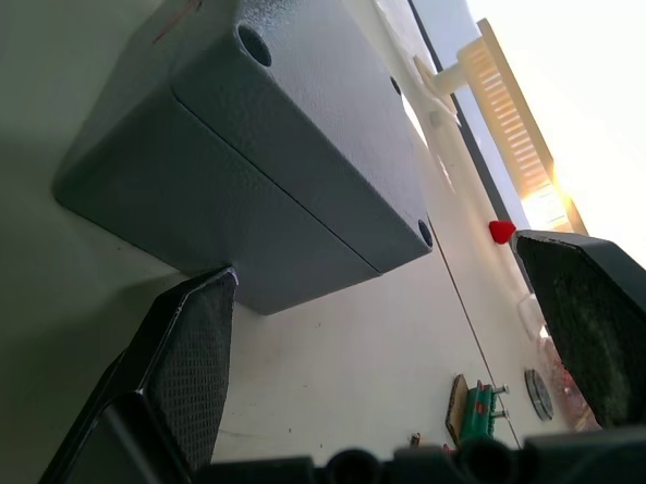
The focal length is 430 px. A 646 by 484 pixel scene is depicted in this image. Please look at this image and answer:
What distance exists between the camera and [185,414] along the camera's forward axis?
6.7cm

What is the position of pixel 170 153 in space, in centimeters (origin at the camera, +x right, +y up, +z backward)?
(-2.7, 1.6, -7.4)

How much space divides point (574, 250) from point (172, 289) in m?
0.075

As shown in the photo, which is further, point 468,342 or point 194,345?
point 468,342

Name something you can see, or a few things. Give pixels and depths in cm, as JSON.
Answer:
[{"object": "flat grey plastic lid", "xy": [317, 123], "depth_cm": 7.3}]

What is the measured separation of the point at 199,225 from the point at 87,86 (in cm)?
4.7

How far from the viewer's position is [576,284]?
0.243ft

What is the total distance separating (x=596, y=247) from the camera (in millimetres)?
73

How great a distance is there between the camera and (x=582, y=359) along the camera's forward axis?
0.074 metres

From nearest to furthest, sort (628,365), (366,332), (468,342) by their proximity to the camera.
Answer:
(628,365) < (366,332) < (468,342)

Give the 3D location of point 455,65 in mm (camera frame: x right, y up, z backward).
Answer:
(184, 243, -567)

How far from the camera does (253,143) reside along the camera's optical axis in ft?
0.243

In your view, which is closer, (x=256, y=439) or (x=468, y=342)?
(x=256, y=439)

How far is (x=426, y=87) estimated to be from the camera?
559 mm

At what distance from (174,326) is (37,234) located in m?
0.036

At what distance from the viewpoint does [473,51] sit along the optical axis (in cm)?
52.8

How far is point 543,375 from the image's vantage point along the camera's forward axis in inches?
15.80
